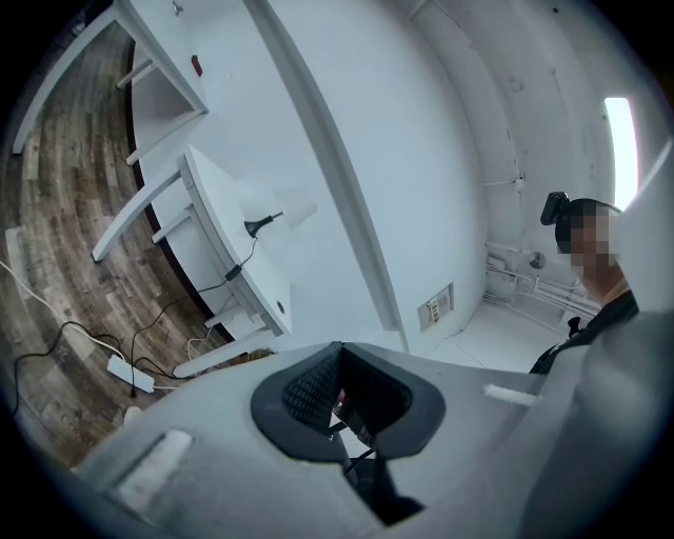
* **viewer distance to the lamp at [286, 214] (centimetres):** 69.8
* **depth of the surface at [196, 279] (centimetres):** 91.2
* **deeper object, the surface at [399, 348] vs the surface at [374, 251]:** surface at [399, 348]
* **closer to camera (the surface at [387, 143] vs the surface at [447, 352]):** surface at [387, 143]
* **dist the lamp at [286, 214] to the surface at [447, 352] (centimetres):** 230.6
